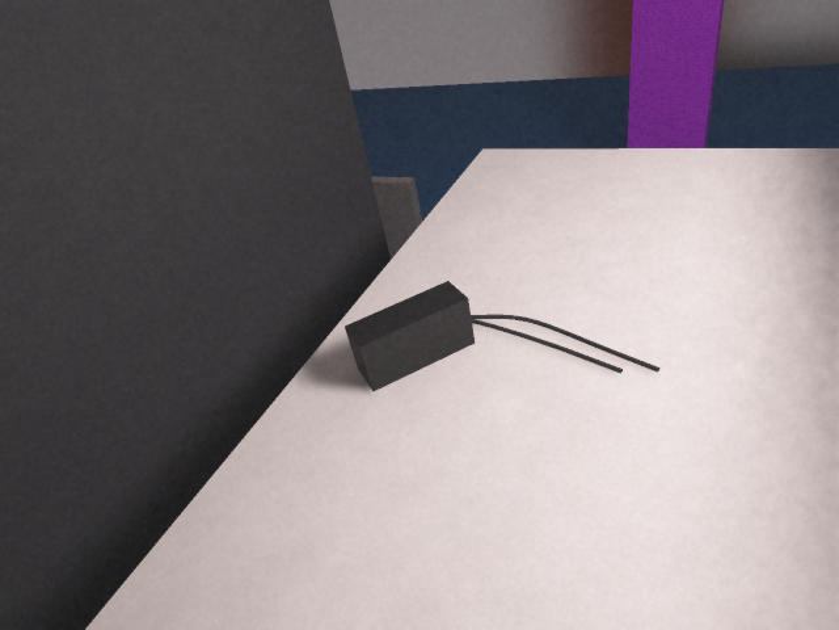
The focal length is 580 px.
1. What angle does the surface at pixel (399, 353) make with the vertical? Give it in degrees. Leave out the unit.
0
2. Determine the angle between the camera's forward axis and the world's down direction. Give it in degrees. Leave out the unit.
54
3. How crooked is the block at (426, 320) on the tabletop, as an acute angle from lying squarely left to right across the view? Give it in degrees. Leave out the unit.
27
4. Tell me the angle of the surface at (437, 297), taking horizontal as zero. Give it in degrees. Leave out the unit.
0
